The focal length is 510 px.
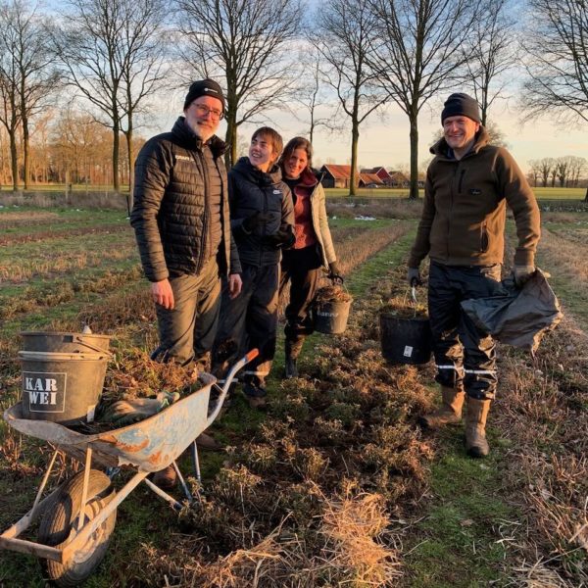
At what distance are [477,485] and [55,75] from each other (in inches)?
1370

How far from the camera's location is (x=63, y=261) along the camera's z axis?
10422mm

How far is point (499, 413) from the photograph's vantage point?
426cm

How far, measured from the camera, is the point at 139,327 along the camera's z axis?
20.2 ft

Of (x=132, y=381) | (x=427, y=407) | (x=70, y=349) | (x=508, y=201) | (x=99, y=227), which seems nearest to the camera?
(x=70, y=349)

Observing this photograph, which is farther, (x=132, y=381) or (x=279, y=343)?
(x=279, y=343)

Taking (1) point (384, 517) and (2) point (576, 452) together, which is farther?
(2) point (576, 452)

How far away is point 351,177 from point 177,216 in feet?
103

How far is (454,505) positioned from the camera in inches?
120

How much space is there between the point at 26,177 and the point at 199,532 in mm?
38779

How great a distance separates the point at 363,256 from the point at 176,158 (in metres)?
9.58

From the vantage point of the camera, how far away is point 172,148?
3186mm

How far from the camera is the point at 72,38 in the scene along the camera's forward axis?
2992 cm

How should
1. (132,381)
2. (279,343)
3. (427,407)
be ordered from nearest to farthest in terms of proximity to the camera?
(132,381) → (427,407) → (279,343)

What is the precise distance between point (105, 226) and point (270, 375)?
1568cm

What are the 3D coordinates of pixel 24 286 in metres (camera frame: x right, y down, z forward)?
(-4.41, -0.12, 8.35)

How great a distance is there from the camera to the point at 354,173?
109ft

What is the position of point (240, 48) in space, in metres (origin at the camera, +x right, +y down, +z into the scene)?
(-2.94, -13.50, 28.11)

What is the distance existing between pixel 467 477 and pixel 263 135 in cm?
287

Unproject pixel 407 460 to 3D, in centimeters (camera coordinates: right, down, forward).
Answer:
(73, 107, 330)

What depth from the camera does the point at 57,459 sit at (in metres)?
3.32

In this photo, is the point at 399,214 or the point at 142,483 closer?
the point at 142,483

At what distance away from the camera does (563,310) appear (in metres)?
7.28
